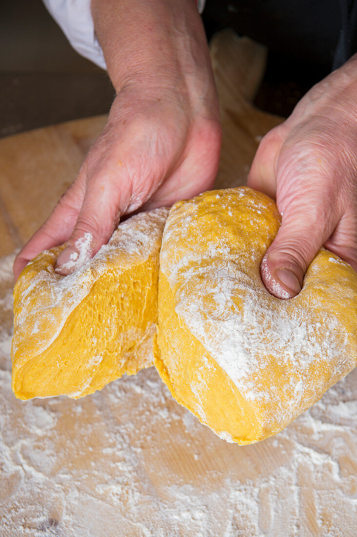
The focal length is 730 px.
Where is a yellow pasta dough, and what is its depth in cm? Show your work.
Pixel: (89, 315)
Opposite edges: (19, 397), (166, 209)
Apparent size = sqrt((166 - 19)^2 + (397 - 209)^2) = 239 px
True size: about 12.5 cm
Distance from the camera = focal length * true size / apparent size = 730 * 12.5 / 239 = 38.2 cm
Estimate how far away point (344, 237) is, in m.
0.41
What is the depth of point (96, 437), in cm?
41.3
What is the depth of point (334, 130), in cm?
40.4
